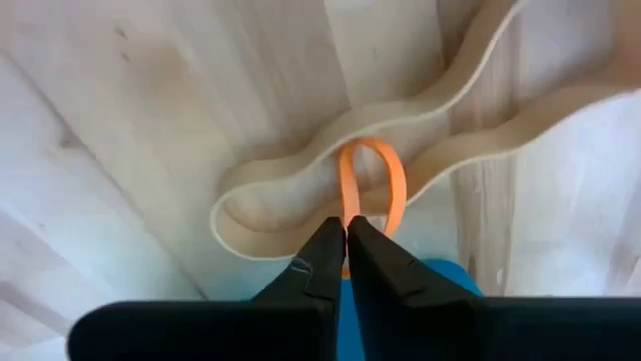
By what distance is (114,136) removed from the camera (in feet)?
0.36

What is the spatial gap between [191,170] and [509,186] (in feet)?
0.42

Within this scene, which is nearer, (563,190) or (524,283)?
(563,190)

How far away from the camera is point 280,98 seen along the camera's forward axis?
0.350 ft

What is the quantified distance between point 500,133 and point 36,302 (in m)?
0.22

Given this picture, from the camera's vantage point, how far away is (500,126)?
0.12 m

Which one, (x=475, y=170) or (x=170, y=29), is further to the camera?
(x=475, y=170)

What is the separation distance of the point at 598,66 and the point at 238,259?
0.515 ft

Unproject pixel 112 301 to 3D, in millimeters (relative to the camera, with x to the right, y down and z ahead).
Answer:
(-106, 62, 165)

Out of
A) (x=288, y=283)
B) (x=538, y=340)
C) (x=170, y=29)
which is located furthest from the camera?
(x=170, y=29)

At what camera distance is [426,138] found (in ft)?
0.39

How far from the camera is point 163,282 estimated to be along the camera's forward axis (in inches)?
6.20

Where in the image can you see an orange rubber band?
[373,181]

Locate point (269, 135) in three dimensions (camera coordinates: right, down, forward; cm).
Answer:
(-1.8, -1.5, 11.5)

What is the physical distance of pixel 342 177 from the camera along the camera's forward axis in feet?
0.39

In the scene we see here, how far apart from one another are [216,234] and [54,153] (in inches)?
2.43

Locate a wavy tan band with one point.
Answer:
[299,191]

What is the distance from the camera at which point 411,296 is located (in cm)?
6.0

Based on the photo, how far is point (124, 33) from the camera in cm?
9.1
